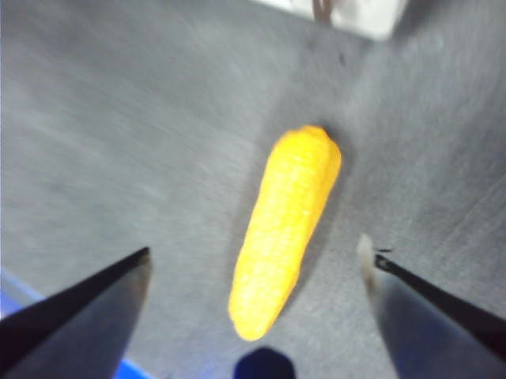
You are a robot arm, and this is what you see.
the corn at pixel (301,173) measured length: 13.3 cm
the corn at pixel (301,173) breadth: 3.7 cm
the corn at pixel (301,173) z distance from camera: 20.2 cm
